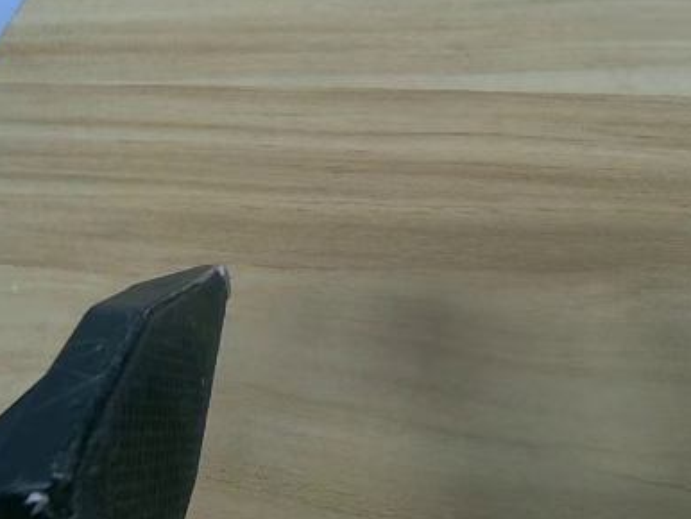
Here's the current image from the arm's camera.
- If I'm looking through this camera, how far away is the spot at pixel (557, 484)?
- Estimated at 0.121 meters.
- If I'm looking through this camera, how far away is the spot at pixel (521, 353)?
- Estimated at 0.136 meters.
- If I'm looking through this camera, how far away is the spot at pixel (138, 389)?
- Estimated at 0.072 meters.
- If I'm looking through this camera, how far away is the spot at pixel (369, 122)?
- Estimated at 0.180 meters.
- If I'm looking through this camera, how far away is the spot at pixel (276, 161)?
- Estimated at 0.178 meters.
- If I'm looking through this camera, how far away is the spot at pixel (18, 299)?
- Estimated at 0.164 meters.
